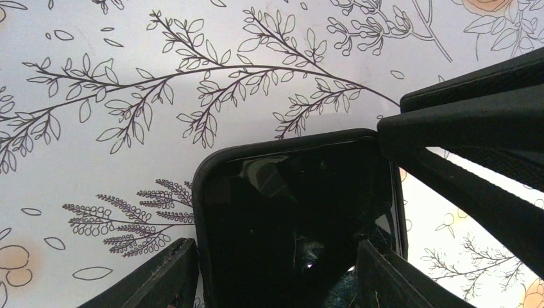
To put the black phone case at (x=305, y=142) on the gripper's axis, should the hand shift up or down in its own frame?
Up.
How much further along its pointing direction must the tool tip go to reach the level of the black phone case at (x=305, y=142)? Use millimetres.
Roughly 15mm.
